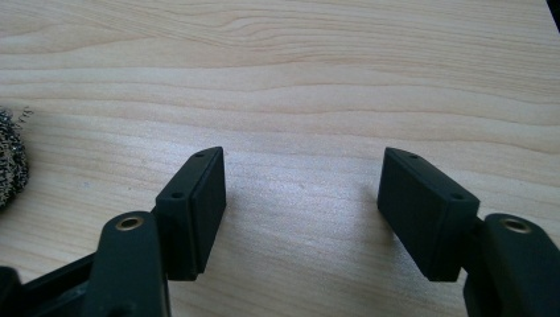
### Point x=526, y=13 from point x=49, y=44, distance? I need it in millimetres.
~265 mm

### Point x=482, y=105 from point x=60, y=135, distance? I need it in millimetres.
~188 mm

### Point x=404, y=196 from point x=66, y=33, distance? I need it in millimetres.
~184 mm

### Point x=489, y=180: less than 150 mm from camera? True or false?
true

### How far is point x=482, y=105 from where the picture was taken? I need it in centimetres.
Maybe 13.1 cm.

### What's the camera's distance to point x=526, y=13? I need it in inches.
The camera is 6.5 in from point x=526, y=13.

